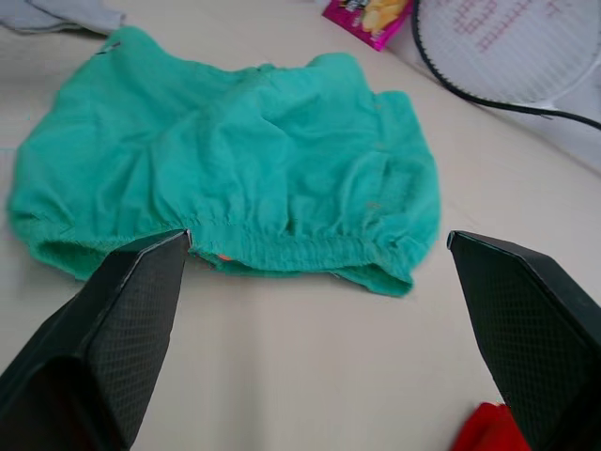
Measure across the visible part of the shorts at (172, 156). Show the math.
Physical span ≈ 30.4 cm
Edges: (19, 148), (435, 170)
Span in pixels = √((435 - 19)² + (170 - 148)²) = 417 px
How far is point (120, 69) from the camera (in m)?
0.303
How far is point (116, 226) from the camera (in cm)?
19.4
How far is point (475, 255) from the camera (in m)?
0.089
